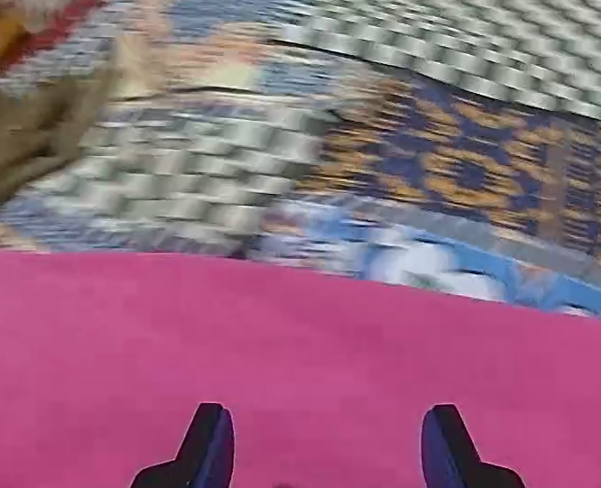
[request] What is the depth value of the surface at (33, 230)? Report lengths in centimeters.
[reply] About 26.3 cm
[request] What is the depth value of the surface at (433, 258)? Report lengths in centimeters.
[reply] About 21.4 cm
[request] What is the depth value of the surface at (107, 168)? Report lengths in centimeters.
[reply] About 27.7 cm
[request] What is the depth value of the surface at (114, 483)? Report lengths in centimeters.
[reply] About 15.5 cm
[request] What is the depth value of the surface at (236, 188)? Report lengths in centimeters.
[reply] About 25.1 cm
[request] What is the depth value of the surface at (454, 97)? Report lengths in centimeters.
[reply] About 30.2 cm
